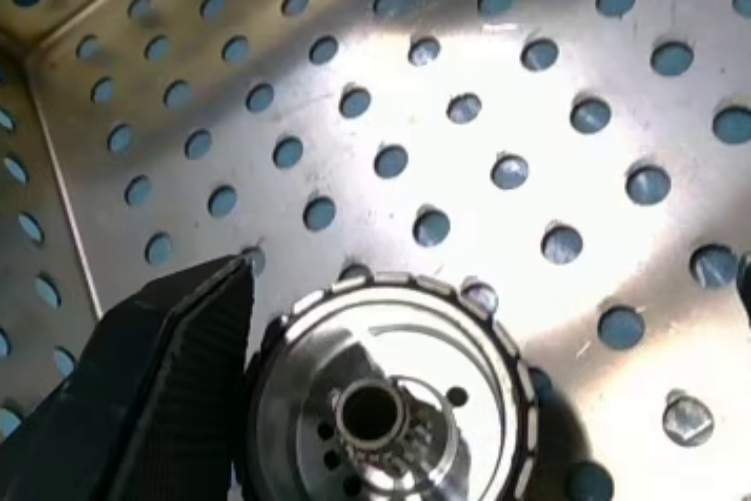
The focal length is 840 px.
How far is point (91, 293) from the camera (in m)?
0.160
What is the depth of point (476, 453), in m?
0.092
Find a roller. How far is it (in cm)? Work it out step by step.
Pixel: (388, 453)
Edges: (247, 420), (536, 451)
Size in the image = sqrt((536 - 247)**2 + (451 - 420)**2) = 291 px
Actual size ~ 3.2 cm
Depth = focal length * actual size / size in the image = 840 * 3.2 / 291 = 9.2 cm
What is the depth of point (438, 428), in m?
0.094
